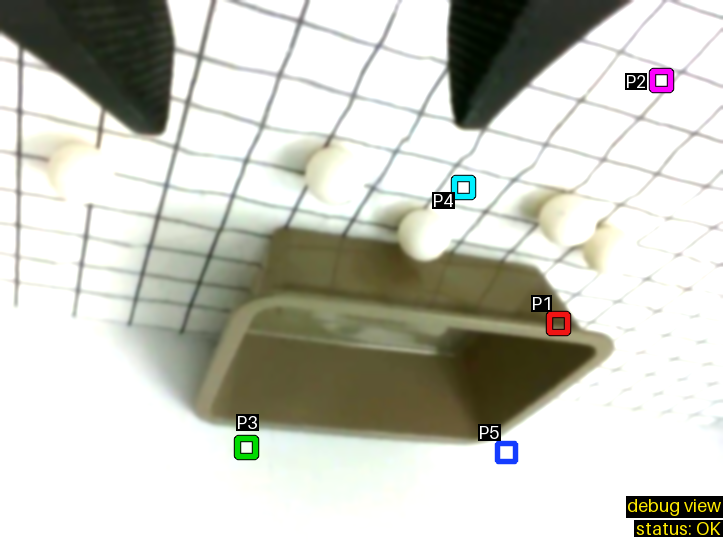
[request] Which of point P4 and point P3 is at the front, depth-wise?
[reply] point P4
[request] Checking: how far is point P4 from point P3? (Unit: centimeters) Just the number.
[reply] 30.9
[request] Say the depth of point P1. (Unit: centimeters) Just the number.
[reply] 54.7
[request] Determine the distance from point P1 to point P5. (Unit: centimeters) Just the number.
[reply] 27.1
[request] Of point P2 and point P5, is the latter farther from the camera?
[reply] yes
